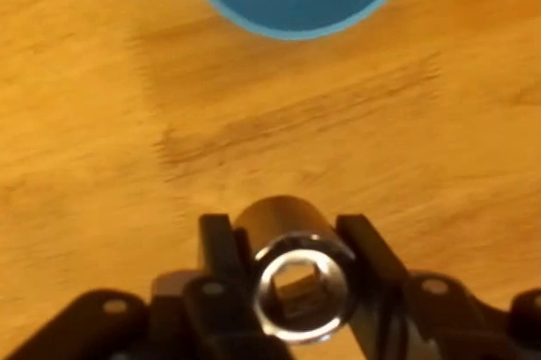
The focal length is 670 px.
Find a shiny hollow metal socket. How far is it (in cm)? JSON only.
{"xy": [299, 253], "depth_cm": 14.9}
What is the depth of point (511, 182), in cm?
33.2
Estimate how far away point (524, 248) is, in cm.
34.9
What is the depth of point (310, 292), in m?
0.15
